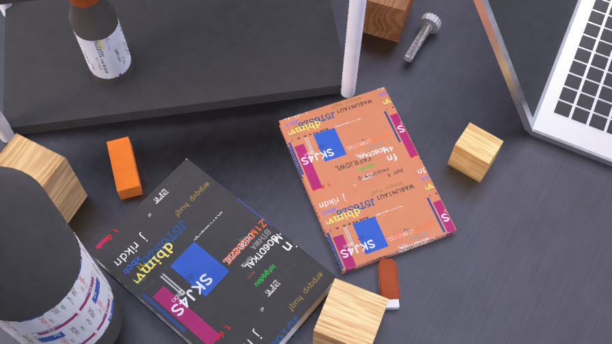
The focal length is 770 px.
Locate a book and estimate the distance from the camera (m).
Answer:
(365, 179), 0.777 m

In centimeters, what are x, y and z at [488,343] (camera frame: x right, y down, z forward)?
(17.0, 16.0, 71.4)

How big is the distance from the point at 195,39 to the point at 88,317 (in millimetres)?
348

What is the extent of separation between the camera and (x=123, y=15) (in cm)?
86.0

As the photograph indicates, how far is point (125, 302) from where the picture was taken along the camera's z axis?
2.389 ft

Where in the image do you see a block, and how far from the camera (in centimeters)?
(475,152), 75.7 centimeters

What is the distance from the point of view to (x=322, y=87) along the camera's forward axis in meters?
0.820

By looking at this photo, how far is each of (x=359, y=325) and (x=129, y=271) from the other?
21.6cm

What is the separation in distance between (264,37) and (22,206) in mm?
418

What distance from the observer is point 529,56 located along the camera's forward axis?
2.539 ft

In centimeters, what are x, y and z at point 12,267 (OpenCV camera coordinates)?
(-18.8, 6.1, 49.2)

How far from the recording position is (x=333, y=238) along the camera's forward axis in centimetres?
74.8

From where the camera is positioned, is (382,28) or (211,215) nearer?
(211,215)

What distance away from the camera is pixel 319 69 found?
83.0 centimetres

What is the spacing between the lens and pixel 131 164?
0.771 meters

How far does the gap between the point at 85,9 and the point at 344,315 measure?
0.369m

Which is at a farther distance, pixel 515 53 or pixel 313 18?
pixel 313 18

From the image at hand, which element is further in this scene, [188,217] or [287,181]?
[287,181]

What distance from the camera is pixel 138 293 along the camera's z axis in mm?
695
